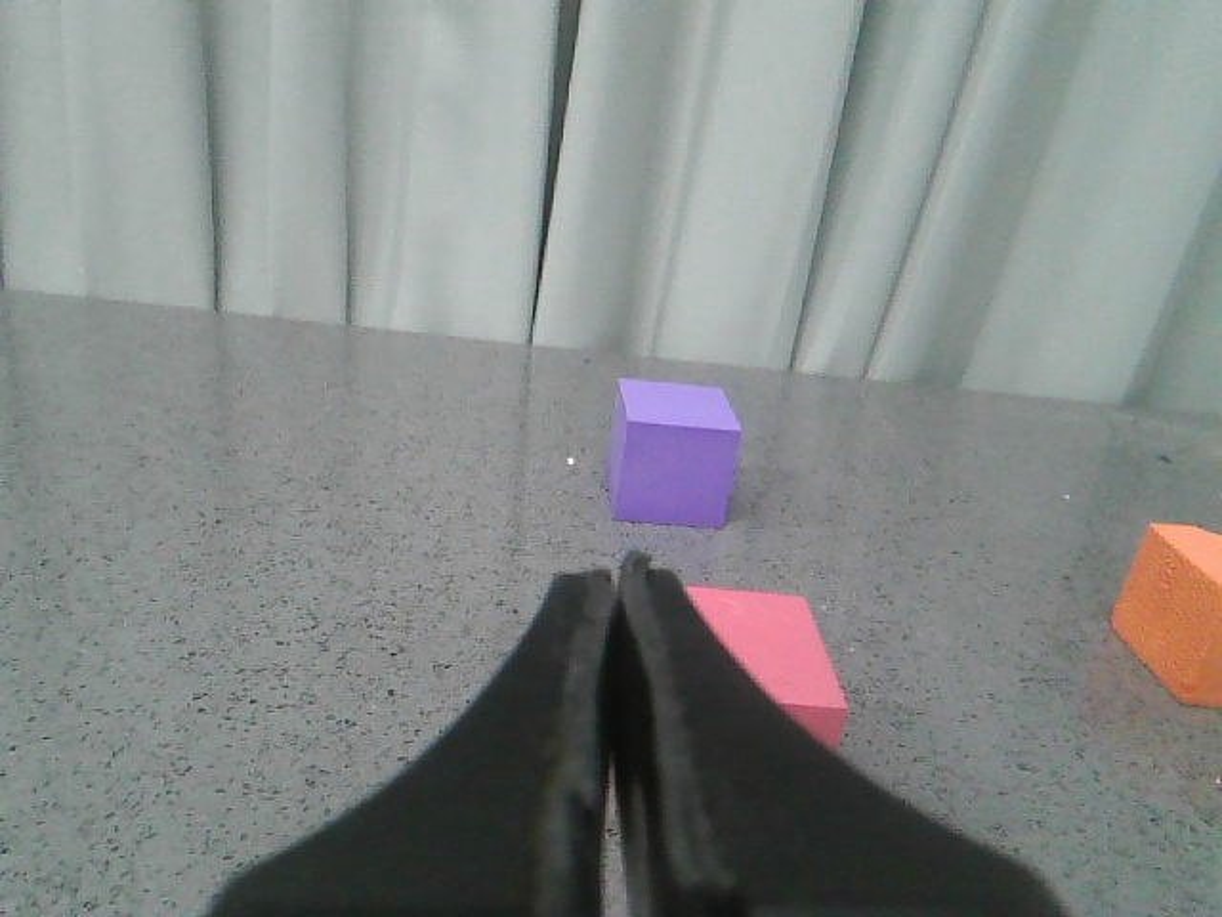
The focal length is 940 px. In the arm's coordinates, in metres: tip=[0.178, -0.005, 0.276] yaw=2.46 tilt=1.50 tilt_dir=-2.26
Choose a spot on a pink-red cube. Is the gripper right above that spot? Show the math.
Pink-red cube: pixel (774, 656)
Spot straight below the gripper: below the picture
Error right in the picture ≈ 0.075 m
Error up in the picture ≈ 0.164 m
Picture right, in the arm's axes = (cos(yaw), sin(yaw)) = (cos(2.46), sin(2.46)) = (-0.777, 0.630)
Picture up, in the arm's axes = (-sin(yaw), cos(yaw)) = (-0.630, -0.777)
Move = error right * picture right + error up * picture up = 0.075 * (-0.777, 0.630) + 0.164 * (-0.630, -0.777) = (-0.162, -0.080) m
Goal = tip + move = (0.178, -0.005) + (-0.162, -0.080) = (0.016, -0.085) m
Length of the move = sqrt((-0.162)^2 + (-0.080)^2) = 0.181 m
Lined up (within 0.02 m)? 0.181 >= 0.02, so no
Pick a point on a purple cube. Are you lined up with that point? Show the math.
Purple cube: pixel (673, 453)
Spot straight below the gripper: below the picture
Error right in the picture ≈ 0.056 m
Error up in the picture ≈ 0.348 m
Picture right, in the arm's axes = (cos(yaw), sin(yaw)) = (cos(2.46), sin(2.46)) = (-0.777, 0.630)
Picture up, in the arm's axes = (-sin(yaw), cos(yaw)) = (-0.630, -0.777)
Move = error right * picture right + error up * picture up = 0.056 * (-0.777, 0.630) + 0.348 * (-0.630, -0.777) = (-0.263, -0.235) m
Goal = tip + move = (0.178, -0.005) + (-0.263, -0.235) = (-0.085, -0.240) m
Length of the move = sqrt((-0.263)^2 + (-0.235)^2) = 0.353 m
Lined up (within 0.02 m)? 0.353 >= 0.02, so no
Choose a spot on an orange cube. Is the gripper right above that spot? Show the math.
Orange cube: pixel (1179, 612)
Spot straight below the gripper: below the picture
Error right in the picture ≈ 0.281 m
Error up in the picture ≈ 0.259 m
Picture right, in the arm's axes = (cos(yaw), sin(yaw)) = (cos(2.46), sin(2.46)) = (-0.777, 0.630)
Picture up, in the arm's axes = (-sin(yaw), cos(yaw)) = (-0.630, -0.777)
Move = error right * picture right + error up * picture up = 0.281 * (-0.777, 0.630) + 0.259 * (-0.630, -0.777) = (-0.382, -0.024) m
Goal = tip + move = (0.178, -0.005) + (-0.382, -0.024) = (-0.204, -0.029) m
Length of the move = sqrt((-0.382)^2 + (-0.024)^2) = 0.383 m
Lined up (within 0.02 m)? 0.383 >= 0.02, so no
